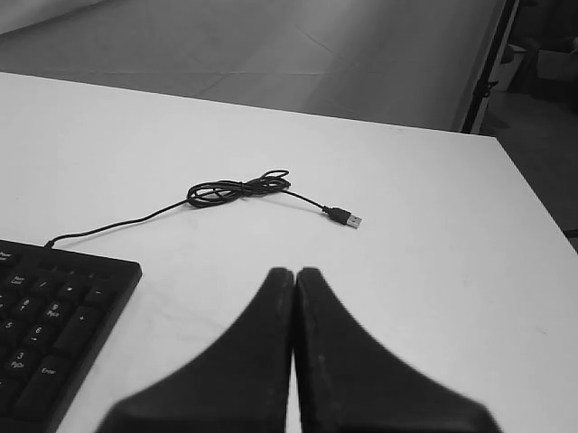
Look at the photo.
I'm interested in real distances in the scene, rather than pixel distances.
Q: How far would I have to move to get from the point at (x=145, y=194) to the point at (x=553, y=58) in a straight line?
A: Roughly 117.4 inches.
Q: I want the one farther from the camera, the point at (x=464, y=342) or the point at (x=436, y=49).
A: The point at (x=436, y=49).
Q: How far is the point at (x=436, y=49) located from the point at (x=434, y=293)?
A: Roughly 31.1 inches.
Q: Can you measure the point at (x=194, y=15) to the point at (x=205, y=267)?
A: Roughly 30.0 inches.
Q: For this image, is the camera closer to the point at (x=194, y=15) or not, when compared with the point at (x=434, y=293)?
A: No.
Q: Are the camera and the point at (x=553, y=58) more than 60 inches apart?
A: Yes.
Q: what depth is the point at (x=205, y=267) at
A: Roughly 14.1 inches.
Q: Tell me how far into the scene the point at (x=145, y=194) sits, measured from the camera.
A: Roughly 17.1 inches.
